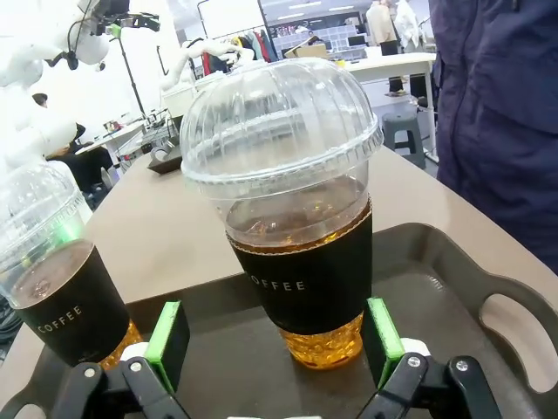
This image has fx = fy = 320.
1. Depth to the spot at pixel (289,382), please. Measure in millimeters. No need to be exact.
193 mm
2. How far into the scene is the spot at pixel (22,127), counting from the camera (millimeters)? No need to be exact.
701 mm
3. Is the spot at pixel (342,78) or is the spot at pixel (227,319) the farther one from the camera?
The spot at pixel (227,319)
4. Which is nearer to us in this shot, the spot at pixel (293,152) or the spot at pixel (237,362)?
The spot at pixel (293,152)
